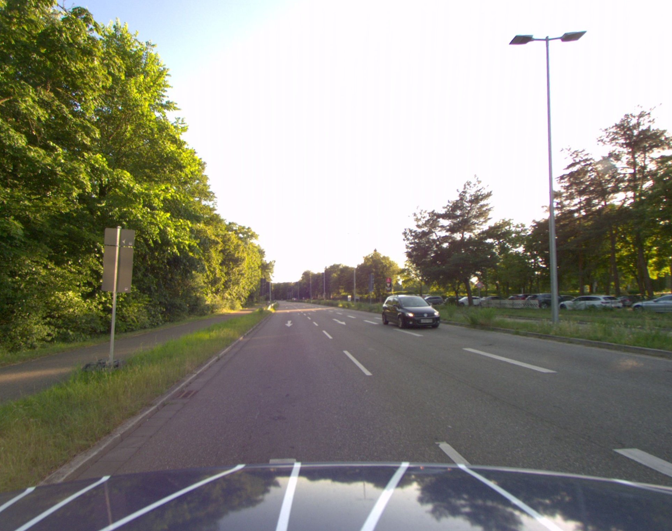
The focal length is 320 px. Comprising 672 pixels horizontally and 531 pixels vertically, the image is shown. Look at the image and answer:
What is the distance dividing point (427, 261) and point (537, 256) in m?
18.7

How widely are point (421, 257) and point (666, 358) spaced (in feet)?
109

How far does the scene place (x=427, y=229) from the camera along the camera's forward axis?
41187 mm

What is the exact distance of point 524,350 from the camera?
9.50 metres

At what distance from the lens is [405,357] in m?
8.57

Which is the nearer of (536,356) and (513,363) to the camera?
(513,363)

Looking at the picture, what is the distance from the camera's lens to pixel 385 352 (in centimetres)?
939

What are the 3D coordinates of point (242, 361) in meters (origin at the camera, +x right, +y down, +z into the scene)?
(-2.59, 2.65, 8.28)

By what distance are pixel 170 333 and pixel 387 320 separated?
35.5 ft

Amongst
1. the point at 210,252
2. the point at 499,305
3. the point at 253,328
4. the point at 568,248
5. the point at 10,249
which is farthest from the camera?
the point at 568,248

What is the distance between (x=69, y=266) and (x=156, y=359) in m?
6.72

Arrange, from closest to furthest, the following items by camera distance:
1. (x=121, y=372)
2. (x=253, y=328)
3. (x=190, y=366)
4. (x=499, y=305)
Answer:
1. (x=121, y=372)
2. (x=190, y=366)
3. (x=253, y=328)
4. (x=499, y=305)

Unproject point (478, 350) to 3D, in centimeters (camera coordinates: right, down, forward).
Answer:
(407, 250, 959)

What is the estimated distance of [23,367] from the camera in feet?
21.3

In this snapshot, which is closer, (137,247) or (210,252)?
(137,247)

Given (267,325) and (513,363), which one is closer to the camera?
(513,363)

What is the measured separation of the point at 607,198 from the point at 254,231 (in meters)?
51.7

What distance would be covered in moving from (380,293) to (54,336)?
71.8m

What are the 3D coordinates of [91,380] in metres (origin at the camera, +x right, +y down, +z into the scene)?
(-4.08, 1.90, 4.67)

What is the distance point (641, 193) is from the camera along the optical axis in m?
36.1

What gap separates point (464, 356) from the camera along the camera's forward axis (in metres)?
8.65

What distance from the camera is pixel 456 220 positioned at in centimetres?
3972

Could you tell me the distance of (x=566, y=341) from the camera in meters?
10.0
